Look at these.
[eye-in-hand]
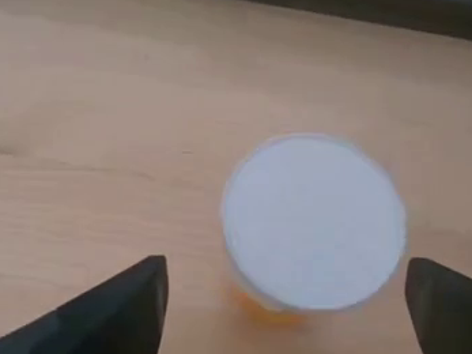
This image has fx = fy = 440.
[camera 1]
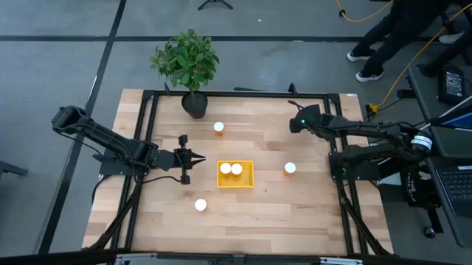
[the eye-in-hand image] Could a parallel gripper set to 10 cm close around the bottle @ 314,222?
Yes.
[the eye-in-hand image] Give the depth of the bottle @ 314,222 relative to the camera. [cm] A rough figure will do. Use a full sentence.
The image puts the bottle @ 314,222 at a depth of 11 cm.
